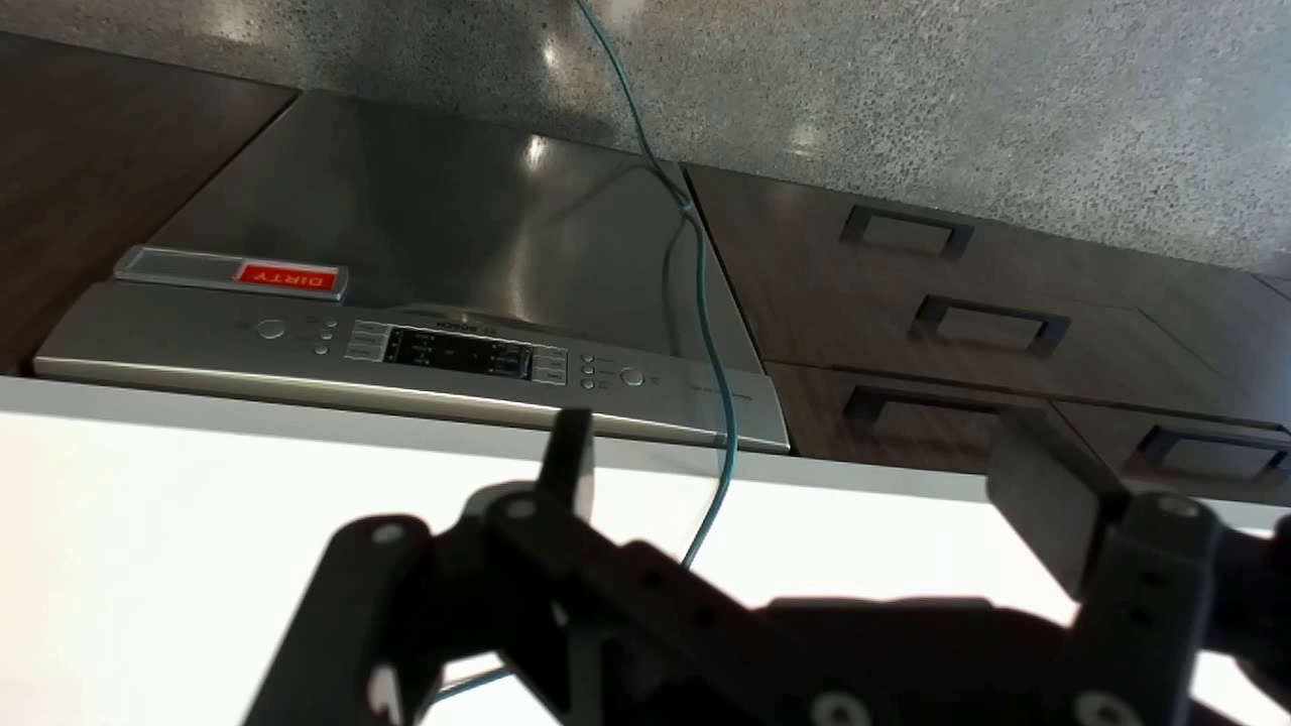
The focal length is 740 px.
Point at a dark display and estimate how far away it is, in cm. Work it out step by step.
Pixel: (424, 349)
Edges: (389, 343), (529, 362)
Apparent size = √((529 − 389)² + (362 − 343)²) = 141 px
Real size ≈ 11.6 cm
Distance = focal length × real size / apparent size = 740 × 11.6 / 141 = 60.9 cm
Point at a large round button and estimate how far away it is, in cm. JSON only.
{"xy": [270, 329], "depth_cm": 59.5}
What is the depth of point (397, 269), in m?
0.743
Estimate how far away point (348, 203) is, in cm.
84.7
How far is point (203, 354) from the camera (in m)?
0.556
